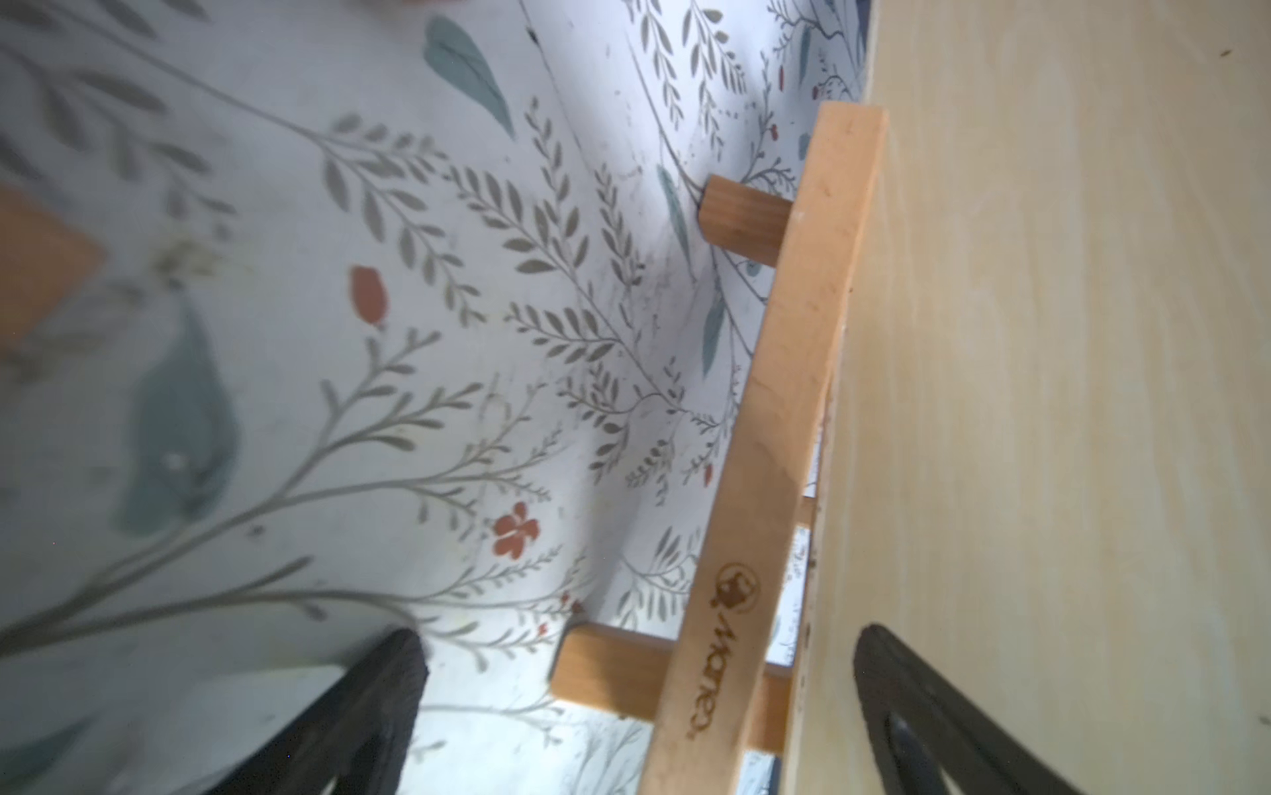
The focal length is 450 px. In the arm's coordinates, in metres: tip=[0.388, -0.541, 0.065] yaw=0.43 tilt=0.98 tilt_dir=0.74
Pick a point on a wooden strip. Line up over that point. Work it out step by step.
Wooden strip: pixel (717, 660)
Going straight down, the gripper lands at: (510, 582)
Gap right in the picture ≈ 0.019 m
Gap up in the picture ≈ -0.011 m
Picture right, in the arm's axes = (cos(yaw), sin(yaw)) = (cos(0.43), sin(0.43)) = (0.909, 0.417)
Picture up, in the arm's axes = (-sin(yaw), cos(yaw)) = (-0.417, 0.909)
Move = gap right × picture right + gap up × picture up = 0.019 × (0.909, 0.417) + (-0.011) × (-0.417, 0.909) = (0.022, -0.002) m
Target = tip + move = (0.388, -0.541) + (0.022, -0.002) = (0.410, -0.543) m
Distance to move = √(0.022² + (-0.002)²) = 0.022 m
Lined up before the move (within 0.02 m)? 0.022 ≥ 0.02, so no
